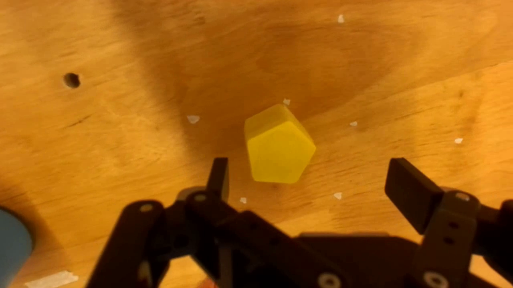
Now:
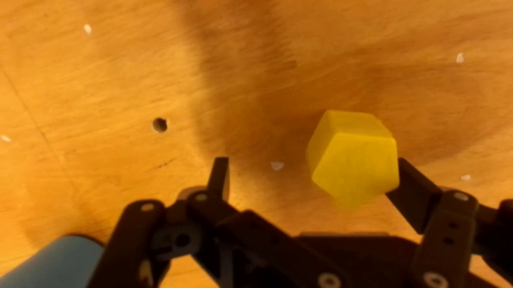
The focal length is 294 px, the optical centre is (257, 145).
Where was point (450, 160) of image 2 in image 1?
[340, 109]
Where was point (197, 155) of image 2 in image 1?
[113, 111]
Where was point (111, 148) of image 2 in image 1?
[19, 106]
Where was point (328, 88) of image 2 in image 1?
[235, 44]
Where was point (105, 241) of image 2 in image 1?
[16, 211]
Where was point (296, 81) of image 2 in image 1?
[206, 36]
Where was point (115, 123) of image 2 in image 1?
[21, 78]
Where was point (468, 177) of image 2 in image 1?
[355, 123]
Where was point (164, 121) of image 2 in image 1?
[76, 76]
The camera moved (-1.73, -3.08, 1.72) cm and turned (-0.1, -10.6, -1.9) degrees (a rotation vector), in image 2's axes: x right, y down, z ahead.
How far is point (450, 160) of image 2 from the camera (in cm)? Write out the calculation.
In image 1: (340, 109)
Lens distortion: small
Corrected for the turn = (340, 109) rotated by (0.1, 10.6, 1.9) degrees = (404, 110)
Parallax in y = 110 − 160 = -50 px
Pixels from centre = 110 − 145 = -35 px
Depth = (focal length × move down − pixels from centre × move ahead) / parallax = (294 × (-3.08) − (-35) × 1.72) / (-50) = (-905.52 − (-60.2)) / (-50) = -845.32 / (-50) = 16.9 cm
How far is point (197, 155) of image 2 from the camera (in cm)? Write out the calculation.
In image 1: (113, 111)
Lens distortion: small
Corrected for the turn = (113, 111) rotated by (0.1, 10.6, 1.9) degrees = (177, 109)
Parallax in y = 109 − 155 = -46 px
Pixels from centre = 109 − 145 = -36 px
Depth = (focal length × move down − pixels from centre × move ahead) / parallax = (294 × (-3.08) − (-36) × 1.72) / (-46) = (-905.52 − (-61.92)) / (-46) = -843.6 / (-46) = 18.3 cm
